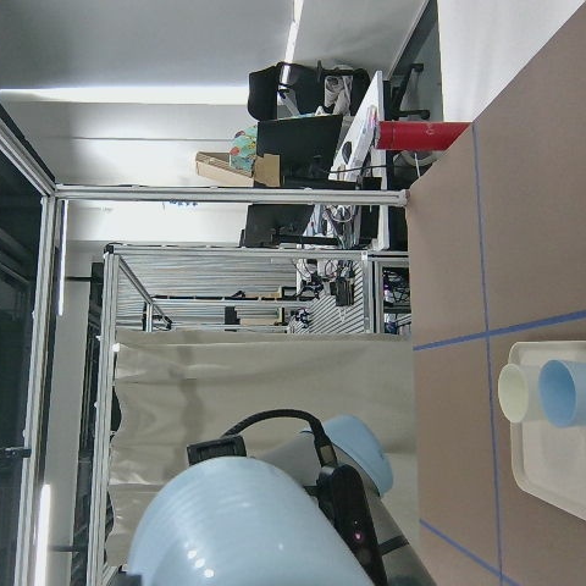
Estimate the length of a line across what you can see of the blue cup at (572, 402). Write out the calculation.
Real size ≈ 6.9 cm
Edge pixels: (572, 361), (572, 425)
Apparent size = 425 − 361 = 64 px
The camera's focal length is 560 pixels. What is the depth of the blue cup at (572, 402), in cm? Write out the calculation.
Depth = focal length × real size / apparent size = 560 × 6.9 / 64 = 60.4 cm
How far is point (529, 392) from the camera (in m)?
0.699
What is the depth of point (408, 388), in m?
1.903
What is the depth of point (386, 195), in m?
1.424
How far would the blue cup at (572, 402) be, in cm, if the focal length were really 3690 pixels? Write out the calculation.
Depth = focal length × real size / apparent size = 3690 × 6.9 / 64 = 397.8 cm
